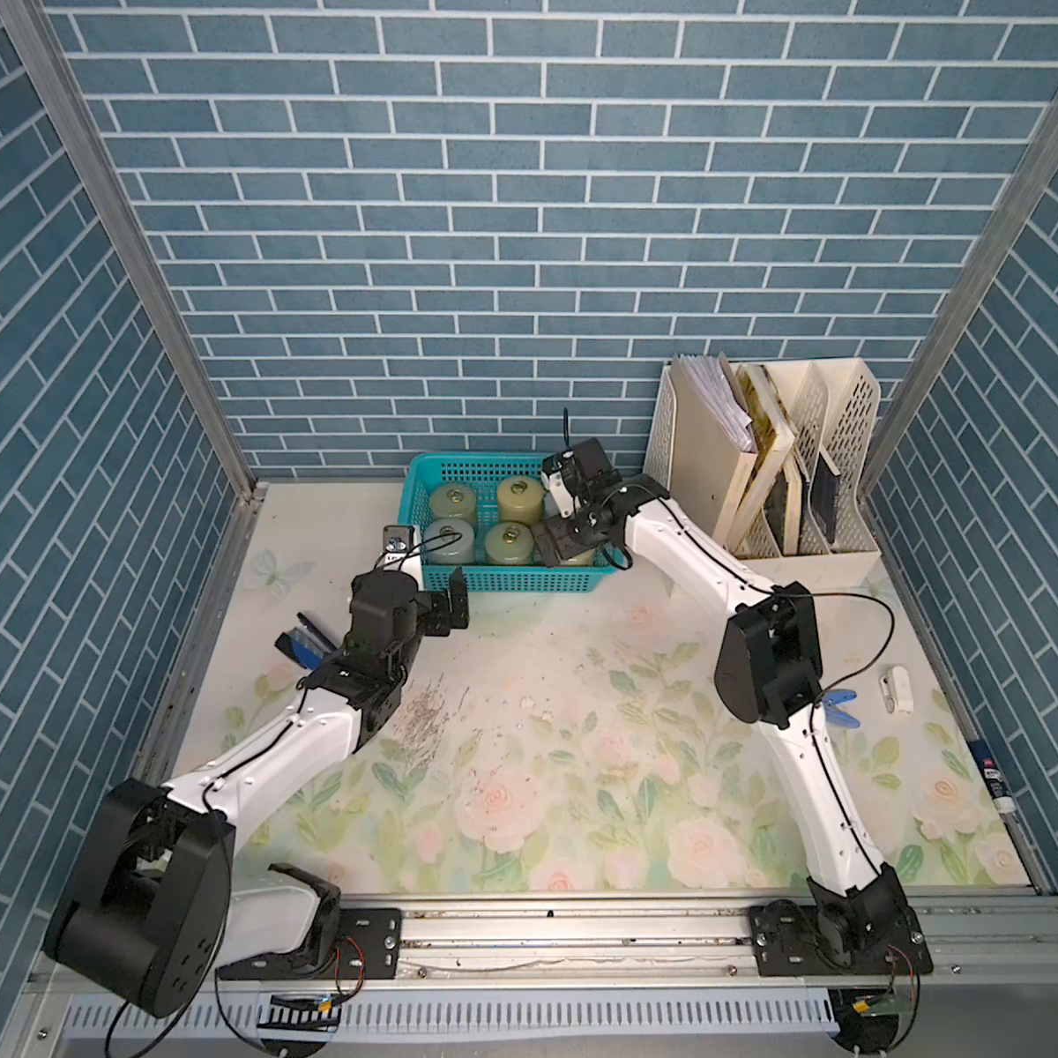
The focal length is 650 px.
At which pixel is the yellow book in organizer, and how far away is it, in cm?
(764, 435), 94.4 cm
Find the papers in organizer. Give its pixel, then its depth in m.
(711, 378), 0.963 m
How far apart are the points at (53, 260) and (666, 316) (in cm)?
82.1
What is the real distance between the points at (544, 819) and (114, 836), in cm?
54.0
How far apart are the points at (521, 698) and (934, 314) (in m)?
0.873
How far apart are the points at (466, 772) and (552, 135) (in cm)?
84.2
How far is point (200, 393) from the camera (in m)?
1.089
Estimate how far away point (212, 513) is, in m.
1.178
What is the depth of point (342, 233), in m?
0.912
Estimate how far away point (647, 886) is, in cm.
80.2
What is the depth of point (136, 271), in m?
0.921
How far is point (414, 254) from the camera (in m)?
0.934
